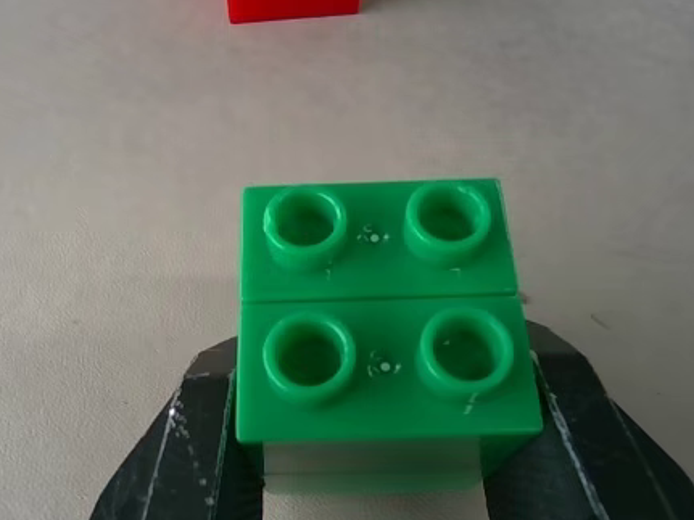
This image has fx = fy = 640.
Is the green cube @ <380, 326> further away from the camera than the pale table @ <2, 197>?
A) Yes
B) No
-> B
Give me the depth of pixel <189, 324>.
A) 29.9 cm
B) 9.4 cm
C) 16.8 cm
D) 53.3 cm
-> B
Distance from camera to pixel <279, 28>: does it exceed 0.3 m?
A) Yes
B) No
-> B
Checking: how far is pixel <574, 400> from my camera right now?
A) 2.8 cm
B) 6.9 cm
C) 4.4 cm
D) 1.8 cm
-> B
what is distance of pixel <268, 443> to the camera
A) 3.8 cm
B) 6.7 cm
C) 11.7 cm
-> B
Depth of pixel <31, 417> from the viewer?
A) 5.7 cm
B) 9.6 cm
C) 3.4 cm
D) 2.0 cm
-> B
